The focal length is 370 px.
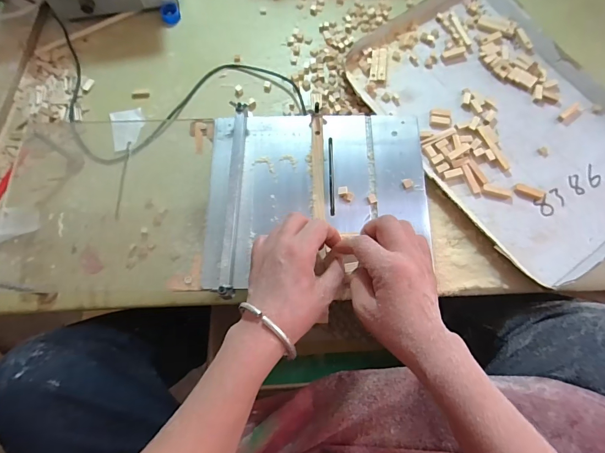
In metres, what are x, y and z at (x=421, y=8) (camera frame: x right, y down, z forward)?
(0.201, -0.367, 0.606)

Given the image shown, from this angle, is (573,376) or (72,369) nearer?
(573,376)

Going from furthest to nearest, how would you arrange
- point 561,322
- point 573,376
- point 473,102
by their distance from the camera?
point 473,102, point 561,322, point 573,376

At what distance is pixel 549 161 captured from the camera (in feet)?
1.746

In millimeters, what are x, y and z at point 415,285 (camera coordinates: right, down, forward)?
(100, 52, 319)

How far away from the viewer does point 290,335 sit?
319 mm

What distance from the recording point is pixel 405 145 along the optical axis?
17.98 inches

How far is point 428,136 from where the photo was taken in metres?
0.545

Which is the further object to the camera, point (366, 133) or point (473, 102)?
point (473, 102)

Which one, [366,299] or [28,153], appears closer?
[366,299]

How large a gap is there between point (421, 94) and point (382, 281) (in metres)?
0.384

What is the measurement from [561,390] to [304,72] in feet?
1.817

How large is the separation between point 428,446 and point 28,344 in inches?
18.29

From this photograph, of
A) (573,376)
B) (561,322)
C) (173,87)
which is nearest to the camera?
(573,376)

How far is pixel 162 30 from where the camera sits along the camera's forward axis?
2.151ft

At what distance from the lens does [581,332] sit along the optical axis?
0.387 meters

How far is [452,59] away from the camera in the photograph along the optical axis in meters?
0.587

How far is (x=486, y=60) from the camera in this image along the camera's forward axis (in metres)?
0.580

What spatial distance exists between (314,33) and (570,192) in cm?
48.1

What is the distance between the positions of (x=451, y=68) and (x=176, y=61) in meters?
0.459

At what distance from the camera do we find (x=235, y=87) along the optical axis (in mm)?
604

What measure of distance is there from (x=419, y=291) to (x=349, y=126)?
246 millimetres

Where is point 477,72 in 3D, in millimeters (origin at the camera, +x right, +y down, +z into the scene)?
(283, -249, 578)
